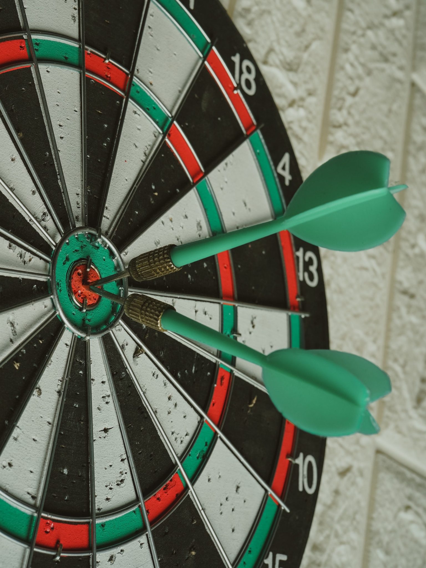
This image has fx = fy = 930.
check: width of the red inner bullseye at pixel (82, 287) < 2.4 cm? Yes
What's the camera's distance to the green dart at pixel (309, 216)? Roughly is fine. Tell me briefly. Its depth is about 26 cm.
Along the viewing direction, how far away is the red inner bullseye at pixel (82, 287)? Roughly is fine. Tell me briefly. The camera is 30 cm from the red inner bullseye at pixel (82, 287).
